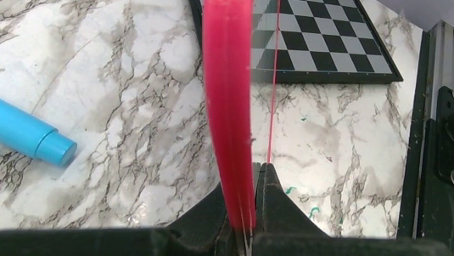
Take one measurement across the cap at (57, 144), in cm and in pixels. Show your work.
Actual size: about 2.3 cm
Edge pixels: (50, 161), (62, 136)
Size in pixels = sqrt((62 - 50)^2 + (161 - 136)^2) = 28 px
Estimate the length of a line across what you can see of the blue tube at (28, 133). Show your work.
Actual size: about 3.0 cm
Edge pixels: (19, 151), (36, 118)
Size in pixels = sqrt((36 - 19)^2 + (151 - 118)^2) = 37 px
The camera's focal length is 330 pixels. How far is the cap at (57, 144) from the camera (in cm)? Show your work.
Depth = focal length * actual size / size in pixels = 330 * 2.3 / 28 = 27.1 cm
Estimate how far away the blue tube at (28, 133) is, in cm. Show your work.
Depth = focal length * actual size / size in pixels = 330 * 3.0 / 37 = 26.8 cm
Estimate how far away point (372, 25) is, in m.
0.574
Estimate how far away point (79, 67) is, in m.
0.351
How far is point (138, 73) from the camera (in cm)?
37.4
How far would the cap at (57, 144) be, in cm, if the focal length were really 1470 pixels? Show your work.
Depth = focal length * actual size / size in pixels = 1470 * 2.3 / 28 = 120.7 cm
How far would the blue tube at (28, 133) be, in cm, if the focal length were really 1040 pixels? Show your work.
Depth = focal length * actual size / size in pixels = 1040 * 3.0 / 37 = 84.3 cm
